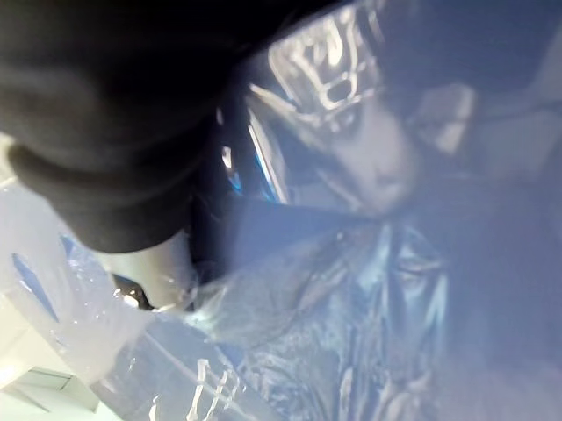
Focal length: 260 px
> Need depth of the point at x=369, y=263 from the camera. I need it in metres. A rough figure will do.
0.07 m.
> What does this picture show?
It shows a blurry close-up of shiny, wrinkled blue and clear plastic-like material with a dark, pale-tipped part in front of it.
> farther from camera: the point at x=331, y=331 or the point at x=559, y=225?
The point at x=331, y=331.
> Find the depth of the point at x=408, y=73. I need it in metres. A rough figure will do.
0.05 m.
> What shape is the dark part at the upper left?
Rounded, roughly cylindrical
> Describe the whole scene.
A dark, rounded part with a pale tip reaches in from the upper left, close to the camera. Most of the view is filled by shiny, crinkled plastic-like material in blue and clear tones, with bright reflections. A pale, bright background shows at the lower left, and the picture is somewhat blurry.
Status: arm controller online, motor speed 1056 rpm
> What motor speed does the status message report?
1056 rpm
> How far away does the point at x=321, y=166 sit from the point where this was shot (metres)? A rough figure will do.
0.07 m.
